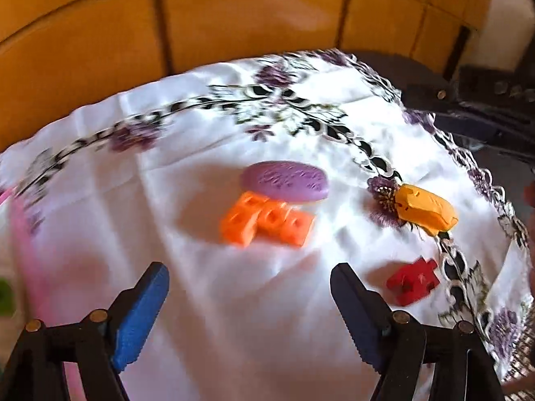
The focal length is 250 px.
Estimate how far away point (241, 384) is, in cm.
12.8
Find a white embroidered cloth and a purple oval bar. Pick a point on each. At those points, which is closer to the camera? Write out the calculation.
White embroidered cloth: at (249, 352), depth ≈ 14.2 cm
Purple oval bar: at (290, 182), depth ≈ 19.7 cm
Compare the depths: 14.2 < 19.7
Closer to the camera: white embroidered cloth
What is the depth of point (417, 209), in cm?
18.5
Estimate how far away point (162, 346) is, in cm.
14.0
